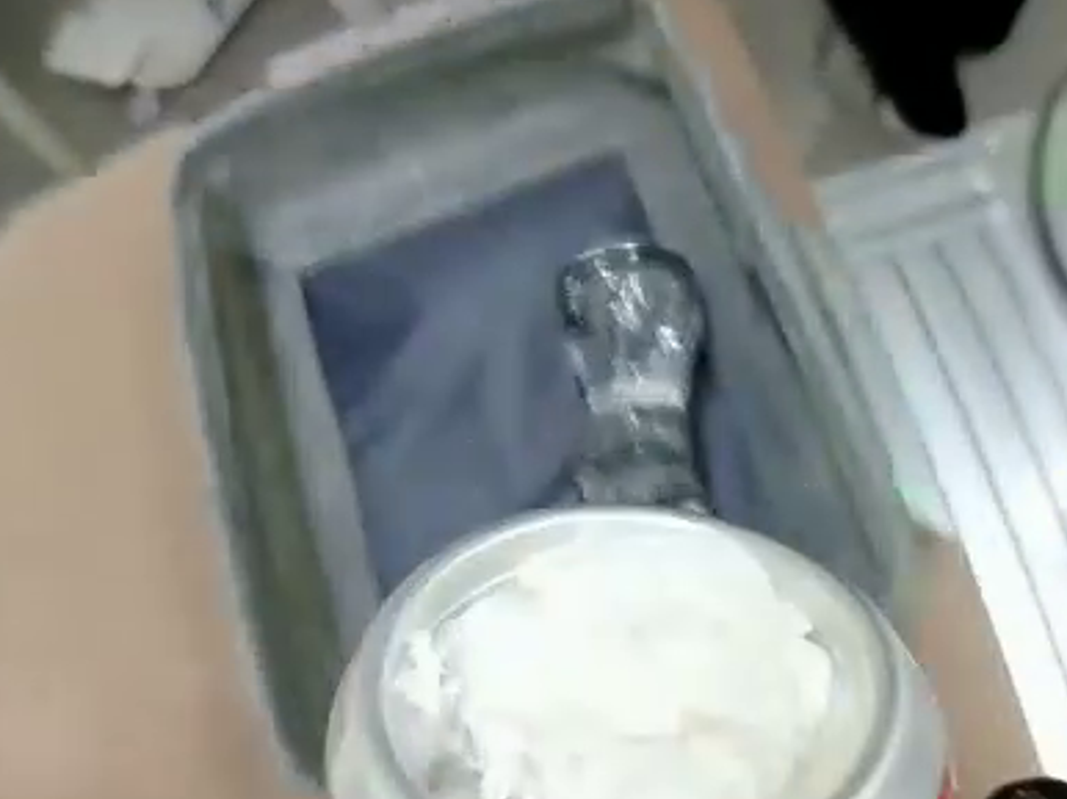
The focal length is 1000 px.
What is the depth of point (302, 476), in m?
0.419
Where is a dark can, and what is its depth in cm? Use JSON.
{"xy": [637, 366], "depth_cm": 37.4}
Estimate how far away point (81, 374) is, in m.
0.477
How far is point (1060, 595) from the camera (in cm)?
50.5
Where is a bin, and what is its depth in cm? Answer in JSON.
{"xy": [236, 418], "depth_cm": 38.5}
